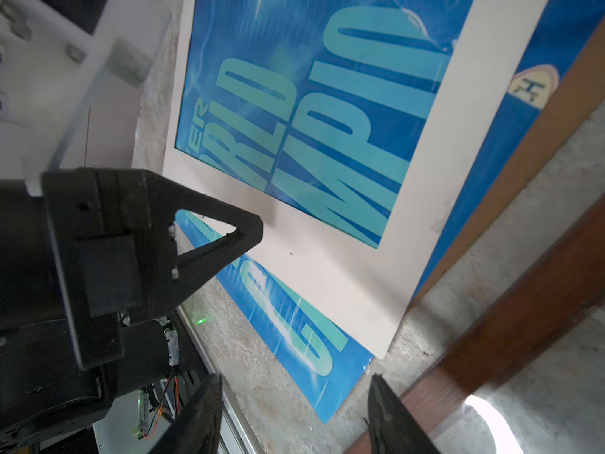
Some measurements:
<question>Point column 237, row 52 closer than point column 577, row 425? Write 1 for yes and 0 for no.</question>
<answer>0</answer>
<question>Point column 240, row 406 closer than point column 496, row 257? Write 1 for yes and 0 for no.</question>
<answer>0</answer>
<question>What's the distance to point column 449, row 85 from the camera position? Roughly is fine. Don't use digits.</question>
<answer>One hundred nineteen millimetres</answer>
